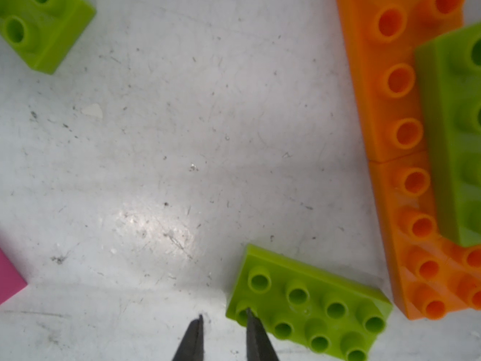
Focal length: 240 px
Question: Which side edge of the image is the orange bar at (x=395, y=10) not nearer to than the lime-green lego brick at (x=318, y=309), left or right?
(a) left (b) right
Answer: (a)

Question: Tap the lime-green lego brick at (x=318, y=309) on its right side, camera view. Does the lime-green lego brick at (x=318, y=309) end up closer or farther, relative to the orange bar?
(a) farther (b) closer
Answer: (a)

